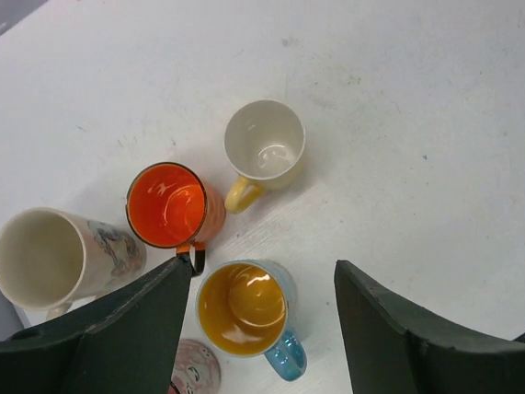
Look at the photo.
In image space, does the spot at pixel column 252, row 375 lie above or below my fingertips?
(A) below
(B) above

(A) below

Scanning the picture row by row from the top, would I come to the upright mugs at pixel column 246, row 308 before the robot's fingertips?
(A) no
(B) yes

(A) no

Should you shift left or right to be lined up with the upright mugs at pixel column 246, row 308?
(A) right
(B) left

(B) left

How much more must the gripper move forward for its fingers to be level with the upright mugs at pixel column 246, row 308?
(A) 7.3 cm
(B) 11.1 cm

(B) 11.1 cm

